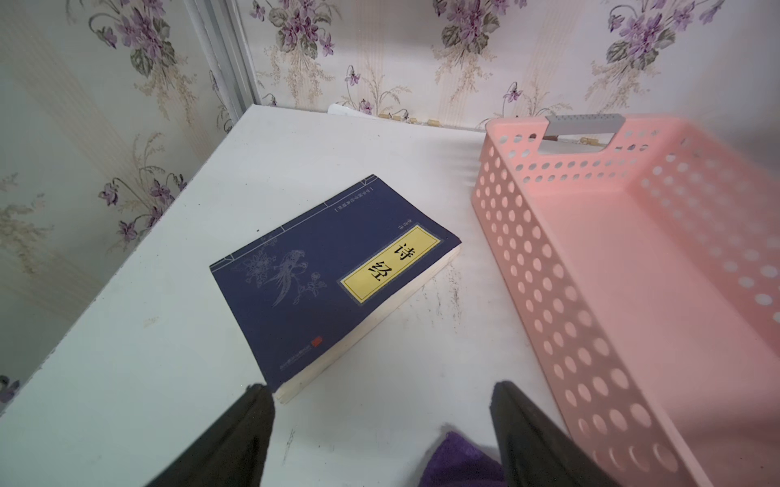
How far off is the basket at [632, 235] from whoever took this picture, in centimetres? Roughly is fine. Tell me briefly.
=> Maybe 28 cm.
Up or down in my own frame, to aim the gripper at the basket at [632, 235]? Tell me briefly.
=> It's down.
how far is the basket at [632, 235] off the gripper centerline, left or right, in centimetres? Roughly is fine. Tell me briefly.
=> Maybe 25 cm to the right.
